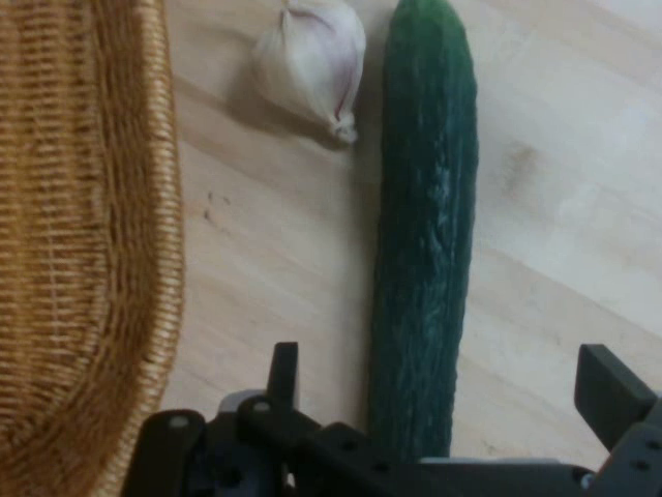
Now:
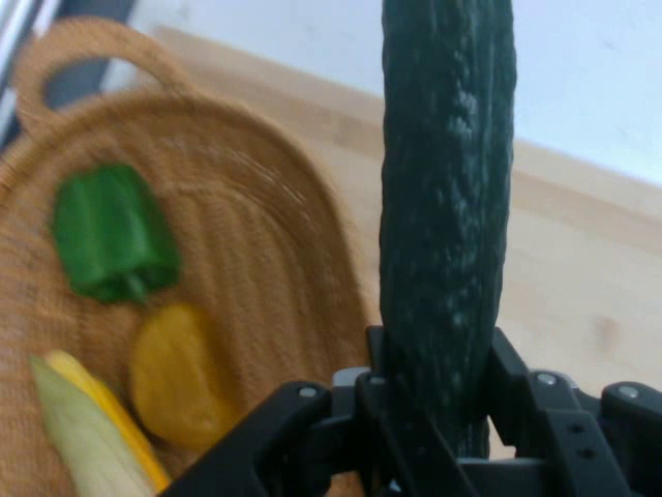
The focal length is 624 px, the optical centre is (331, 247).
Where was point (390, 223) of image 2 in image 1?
moved
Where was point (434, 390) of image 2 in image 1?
moved
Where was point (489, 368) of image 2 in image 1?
moved
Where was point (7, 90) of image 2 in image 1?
out of view
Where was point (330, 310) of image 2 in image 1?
[107, 73]
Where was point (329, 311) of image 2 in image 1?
[105, 75]
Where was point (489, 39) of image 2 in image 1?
moved
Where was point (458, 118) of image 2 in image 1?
moved
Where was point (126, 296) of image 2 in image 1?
out of view
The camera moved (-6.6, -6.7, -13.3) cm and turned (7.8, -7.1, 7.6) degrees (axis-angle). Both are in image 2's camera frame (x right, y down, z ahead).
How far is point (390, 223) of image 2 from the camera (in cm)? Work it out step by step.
Same point in image 1: it moved, so can't triangulate
Estimated depth ≈ 14.5 cm
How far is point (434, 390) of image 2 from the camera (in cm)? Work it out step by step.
Same point in image 1: it moved, so can't triangulate
Estimated depth ≈ 14.6 cm
